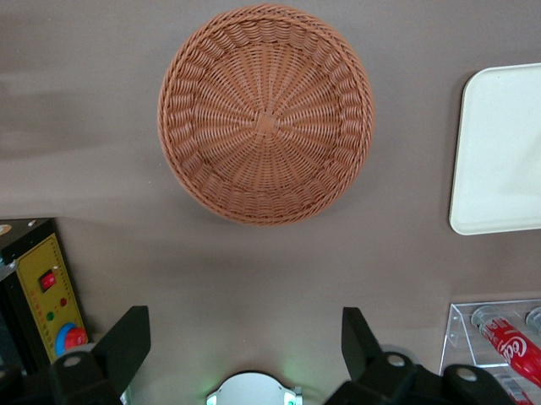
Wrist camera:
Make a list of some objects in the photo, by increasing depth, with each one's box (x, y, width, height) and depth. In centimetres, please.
- round wicker basket: [158, 4, 216, 221], 48.0 cm
- black yellow control box: [0, 219, 87, 155], 49.7 cm
- red Coca-Cola bottle: [472, 305, 69, 82], 51.1 cm
- white rectangular tray: [450, 63, 91, 172], 53.7 cm
- clear plastic bin: [440, 299, 101, 106], 65.0 cm

